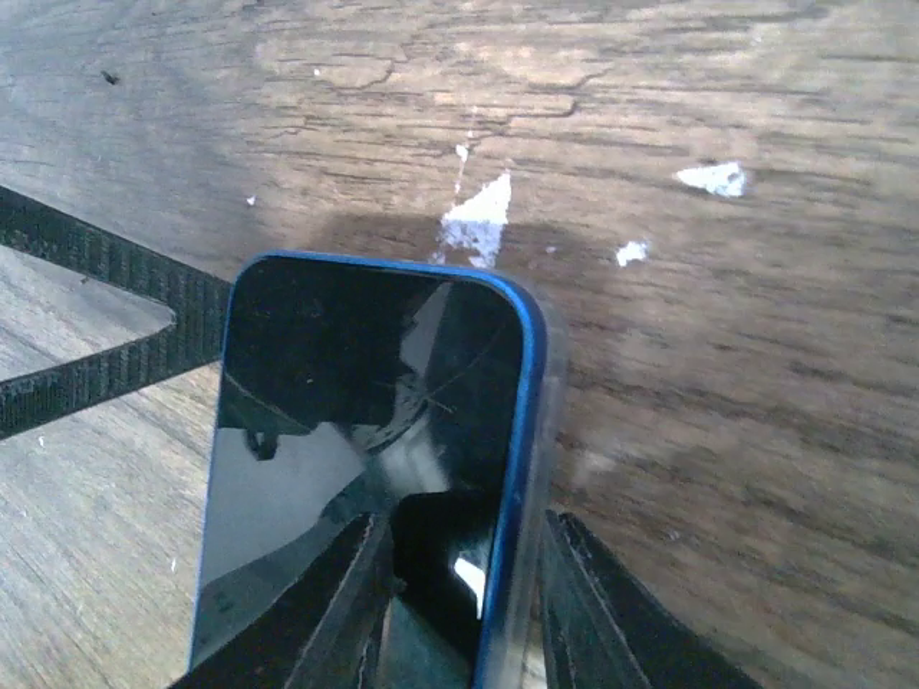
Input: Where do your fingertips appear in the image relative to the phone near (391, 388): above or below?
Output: The fingertips appear below the phone near (391, 388) in the image.
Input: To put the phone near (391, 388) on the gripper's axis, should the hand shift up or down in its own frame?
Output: Move up.
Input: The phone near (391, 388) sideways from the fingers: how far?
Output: About 13 millimetres left, I think.
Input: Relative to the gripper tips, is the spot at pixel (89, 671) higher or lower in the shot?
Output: In the shot, the spot at pixel (89, 671) appears lower than the gripper tips.
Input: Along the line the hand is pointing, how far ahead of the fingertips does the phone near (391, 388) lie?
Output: Approximately 13 millimetres.
